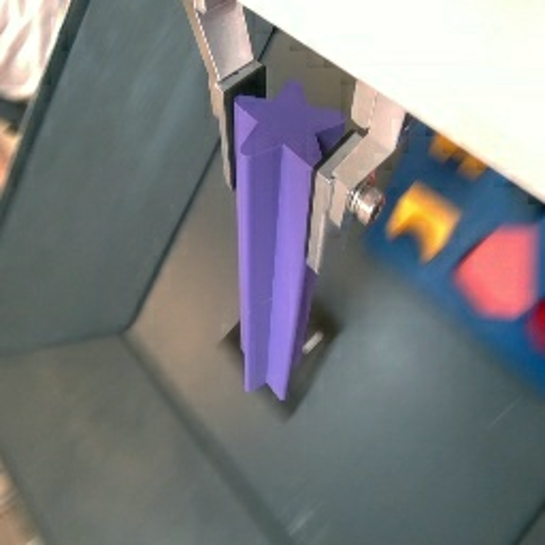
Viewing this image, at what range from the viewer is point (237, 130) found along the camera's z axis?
13.7 cm

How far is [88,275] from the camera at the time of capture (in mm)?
511

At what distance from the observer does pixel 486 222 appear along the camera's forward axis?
1.103 feet

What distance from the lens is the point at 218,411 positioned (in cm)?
49.6

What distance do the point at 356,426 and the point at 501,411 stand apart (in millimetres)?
161

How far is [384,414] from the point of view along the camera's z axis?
0.413 meters

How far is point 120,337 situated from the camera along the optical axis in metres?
0.554

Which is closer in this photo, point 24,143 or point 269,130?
point 269,130

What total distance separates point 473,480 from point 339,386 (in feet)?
0.547

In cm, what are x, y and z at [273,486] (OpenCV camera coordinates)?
(1.0, 22.5, 46.2)

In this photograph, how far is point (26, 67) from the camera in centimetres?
72.4

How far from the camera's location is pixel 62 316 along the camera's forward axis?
52.0 centimetres

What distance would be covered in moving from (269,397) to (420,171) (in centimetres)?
27.2

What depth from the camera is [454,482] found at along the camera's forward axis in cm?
38.3

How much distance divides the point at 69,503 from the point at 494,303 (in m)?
0.525

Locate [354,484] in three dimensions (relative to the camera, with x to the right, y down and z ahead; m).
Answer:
(0.113, 0.204, 0.423)

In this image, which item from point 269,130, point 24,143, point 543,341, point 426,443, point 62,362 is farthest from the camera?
point 62,362

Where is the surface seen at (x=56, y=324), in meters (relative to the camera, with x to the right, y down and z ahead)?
(-0.332, 0.062, 0.522)

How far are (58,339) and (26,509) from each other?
18.4 cm

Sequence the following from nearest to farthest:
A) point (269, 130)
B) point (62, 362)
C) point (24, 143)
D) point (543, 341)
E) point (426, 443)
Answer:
point (269, 130) < point (543, 341) < point (426, 443) < point (24, 143) < point (62, 362)

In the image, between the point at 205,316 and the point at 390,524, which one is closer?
the point at 390,524

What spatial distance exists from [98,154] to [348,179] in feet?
1.499

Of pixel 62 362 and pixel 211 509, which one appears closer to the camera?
pixel 211 509
